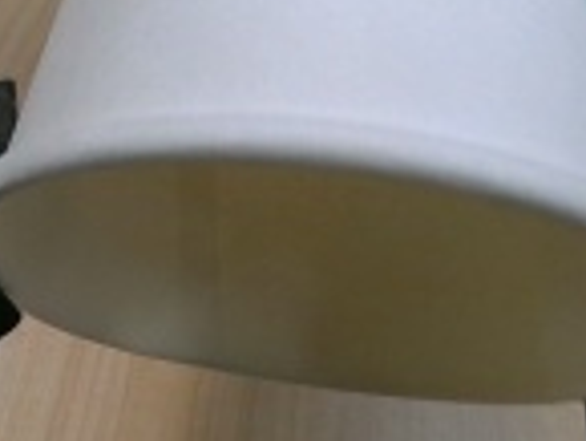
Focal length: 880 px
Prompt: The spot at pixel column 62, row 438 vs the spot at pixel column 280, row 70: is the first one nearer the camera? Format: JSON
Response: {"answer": false}

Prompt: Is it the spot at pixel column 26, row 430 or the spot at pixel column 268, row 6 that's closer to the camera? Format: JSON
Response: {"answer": "spot at pixel column 268, row 6"}

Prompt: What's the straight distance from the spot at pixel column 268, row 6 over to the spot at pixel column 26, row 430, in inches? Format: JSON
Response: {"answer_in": 7.6}

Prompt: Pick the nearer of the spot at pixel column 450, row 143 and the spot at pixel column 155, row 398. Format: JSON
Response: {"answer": "spot at pixel column 450, row 143"}

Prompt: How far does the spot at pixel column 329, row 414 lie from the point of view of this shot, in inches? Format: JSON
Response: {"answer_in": 10.0}

